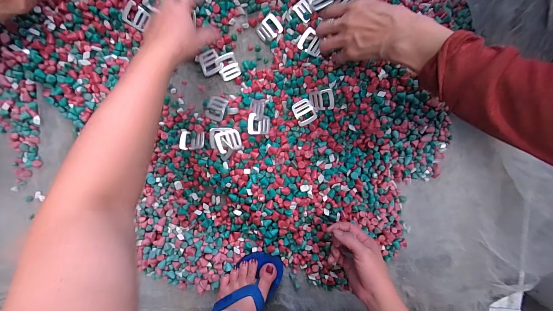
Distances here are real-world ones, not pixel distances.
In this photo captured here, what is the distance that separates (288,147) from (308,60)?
16.1cm

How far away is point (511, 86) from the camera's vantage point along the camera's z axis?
21.8cm

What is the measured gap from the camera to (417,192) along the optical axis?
1.687 ft

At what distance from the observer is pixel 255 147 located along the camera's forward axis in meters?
0.49

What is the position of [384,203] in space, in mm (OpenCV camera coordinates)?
(212, 95, 495)

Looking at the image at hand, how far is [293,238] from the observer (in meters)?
0.49

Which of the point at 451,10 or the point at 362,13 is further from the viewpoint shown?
the point at 451,10

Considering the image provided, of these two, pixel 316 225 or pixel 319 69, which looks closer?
pixel 319 69

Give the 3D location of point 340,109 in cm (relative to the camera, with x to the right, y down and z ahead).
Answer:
(12.0, -8.5, 46.6)

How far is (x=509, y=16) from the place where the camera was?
37.8 centimetres

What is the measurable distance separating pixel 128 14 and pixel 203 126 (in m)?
0.24

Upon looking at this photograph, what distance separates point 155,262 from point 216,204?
6.29 inches

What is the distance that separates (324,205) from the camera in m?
0.48

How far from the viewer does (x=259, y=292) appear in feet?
1.52

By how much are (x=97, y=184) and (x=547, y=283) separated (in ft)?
2.88

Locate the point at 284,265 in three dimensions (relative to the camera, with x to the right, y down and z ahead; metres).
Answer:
(0.016, 0.221, 0.507)

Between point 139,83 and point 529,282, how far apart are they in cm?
80.8

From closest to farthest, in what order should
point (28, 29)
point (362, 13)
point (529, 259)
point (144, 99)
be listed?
point (144, 99), point (362, 13), point (28, 29), point (529, 259)

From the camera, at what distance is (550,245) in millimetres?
509

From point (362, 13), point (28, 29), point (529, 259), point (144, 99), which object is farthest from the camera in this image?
point (529, 259)

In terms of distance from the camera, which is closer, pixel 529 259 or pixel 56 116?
pixel 56 116

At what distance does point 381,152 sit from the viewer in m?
0.49

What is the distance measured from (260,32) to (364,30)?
223 mm
